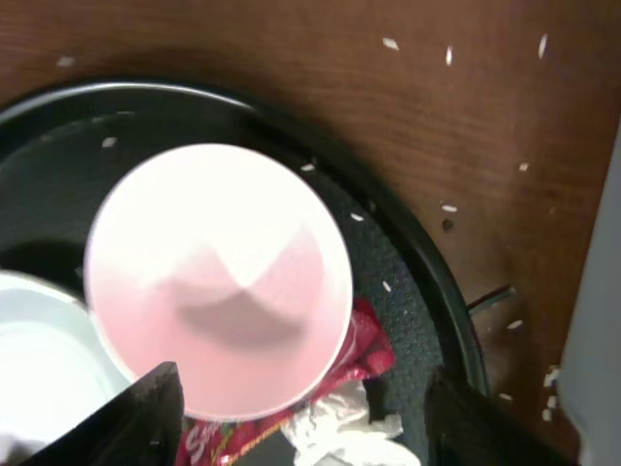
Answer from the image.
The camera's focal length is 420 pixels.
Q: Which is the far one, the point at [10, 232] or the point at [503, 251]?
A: the point at [10, 232]
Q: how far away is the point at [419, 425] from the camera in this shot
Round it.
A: 0.22 meters
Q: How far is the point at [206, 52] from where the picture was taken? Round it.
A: 0.22 meters
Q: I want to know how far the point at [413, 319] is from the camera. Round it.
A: 0.22 meters
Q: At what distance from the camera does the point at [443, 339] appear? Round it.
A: 0.21 meters
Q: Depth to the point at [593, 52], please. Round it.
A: 0.19 meters
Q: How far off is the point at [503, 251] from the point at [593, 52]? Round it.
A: 0.10 meters
